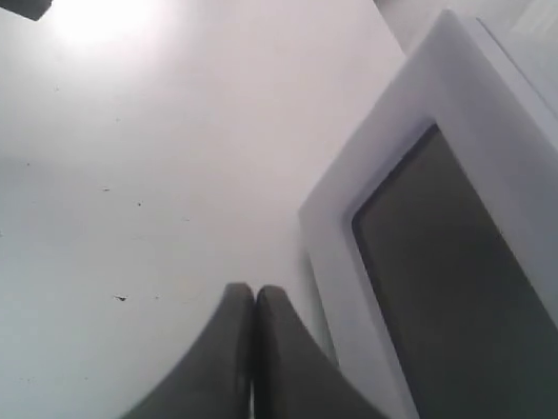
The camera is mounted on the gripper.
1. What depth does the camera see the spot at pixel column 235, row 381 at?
0.08 metres.
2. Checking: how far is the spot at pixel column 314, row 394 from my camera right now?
0.08 metres.
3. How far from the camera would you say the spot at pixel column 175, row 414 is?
0.07 metres.
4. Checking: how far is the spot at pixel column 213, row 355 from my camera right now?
0.09 metres.
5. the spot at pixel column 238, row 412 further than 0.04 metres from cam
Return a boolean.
True
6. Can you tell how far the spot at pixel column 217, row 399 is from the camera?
0.07 metres.
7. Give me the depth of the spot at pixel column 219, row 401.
0.07 metres.
